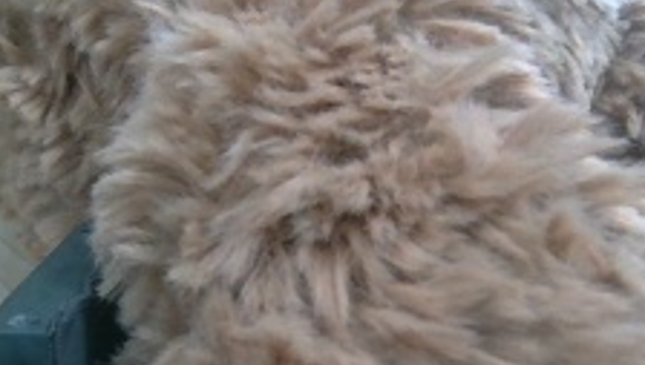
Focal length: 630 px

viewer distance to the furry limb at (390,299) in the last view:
6.3 centimetres
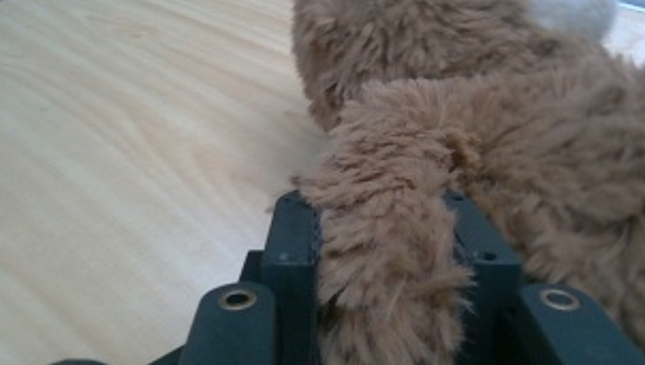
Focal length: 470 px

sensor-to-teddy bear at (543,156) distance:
10.7 centimetres
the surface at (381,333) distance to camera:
7.4 centimetres
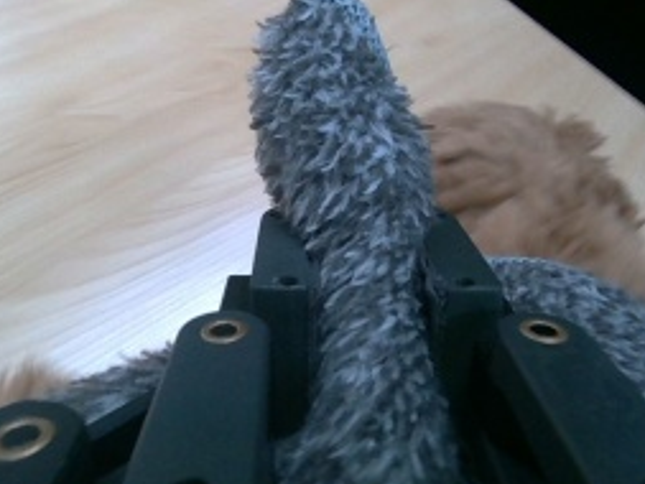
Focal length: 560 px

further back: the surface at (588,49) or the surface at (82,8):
The surface at (588,49)
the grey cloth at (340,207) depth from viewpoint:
9.6 centimetres
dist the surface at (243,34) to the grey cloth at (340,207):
25.9 centimetres
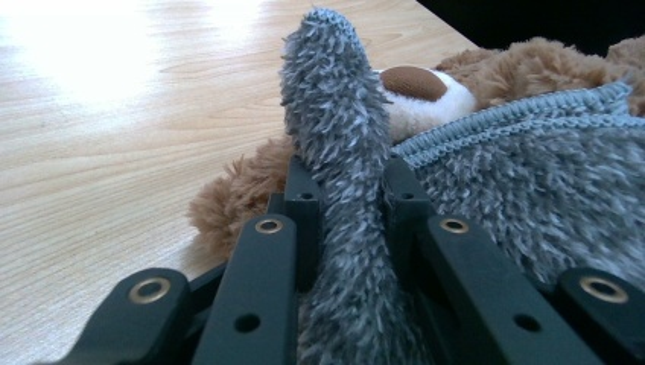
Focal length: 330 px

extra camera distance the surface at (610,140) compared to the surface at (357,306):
2.4 centimetres
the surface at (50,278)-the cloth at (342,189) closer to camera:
The cloth at (342,189)
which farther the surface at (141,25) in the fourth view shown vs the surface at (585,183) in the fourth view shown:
The surface at (141,25) in the fourth view shown
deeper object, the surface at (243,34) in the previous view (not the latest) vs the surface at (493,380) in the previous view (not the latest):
The surface at (243,34) in the previous view (not the latest)
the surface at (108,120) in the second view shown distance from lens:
29.4 centimetres
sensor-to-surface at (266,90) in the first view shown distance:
7.2 centimetres
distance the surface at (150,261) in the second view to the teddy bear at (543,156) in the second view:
18.2 centimetres
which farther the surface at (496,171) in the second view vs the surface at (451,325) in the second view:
The surface at (496,171) in the second view
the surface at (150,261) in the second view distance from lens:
22.3 centimetres
